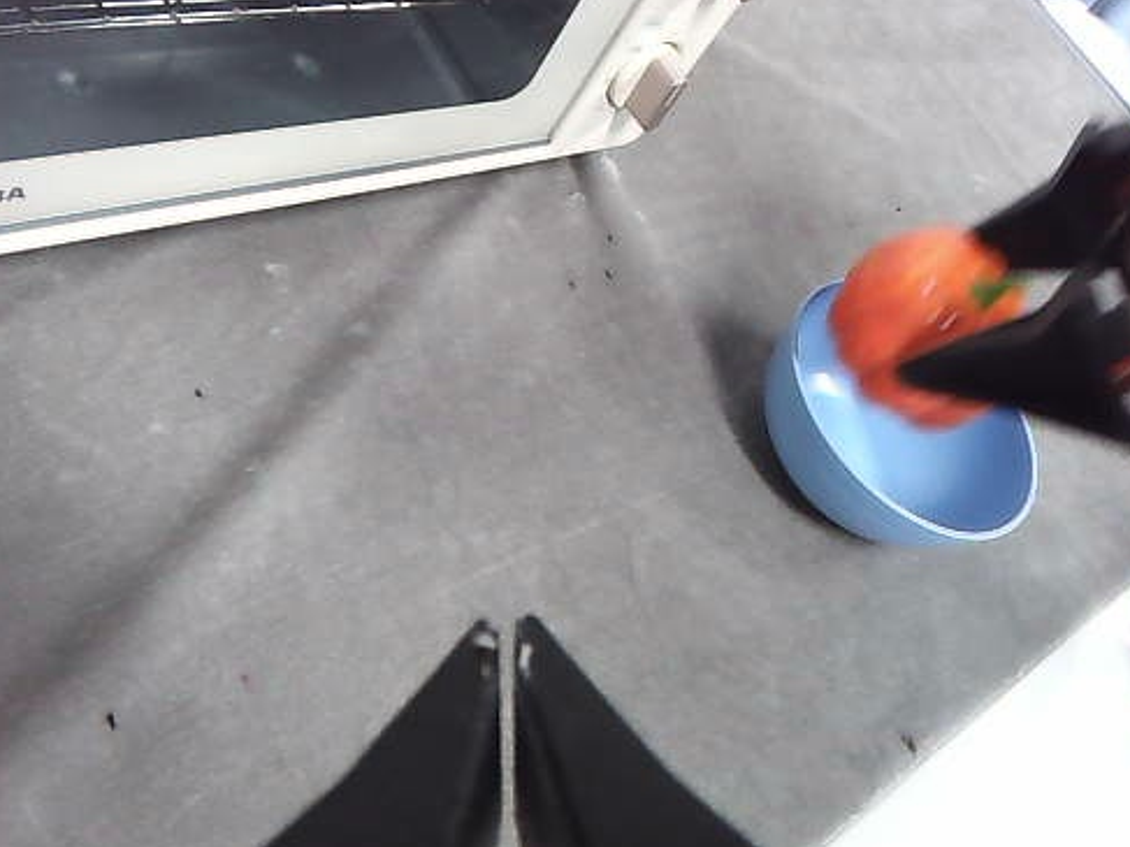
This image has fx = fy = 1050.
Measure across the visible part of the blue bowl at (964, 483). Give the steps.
True size ≈ 12.5 cm
Edges: (772, 358), (1013, 528)
Apparent size = √((1013 - 772)² + (528 - 358)²) = 295 px
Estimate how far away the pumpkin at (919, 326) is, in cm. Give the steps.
True size ≈ 7.6 cm
Edges: (891, 407), (955, 228)
Apparent size = √((955 - 891)² + (407 - 228)²) = 190 px
Depth = focal length × true size / apparent size = 1050 × 7.6 / 190 = 42.0 cm
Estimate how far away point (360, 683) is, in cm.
35.7
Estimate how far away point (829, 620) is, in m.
0.462
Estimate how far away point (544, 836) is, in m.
0.086
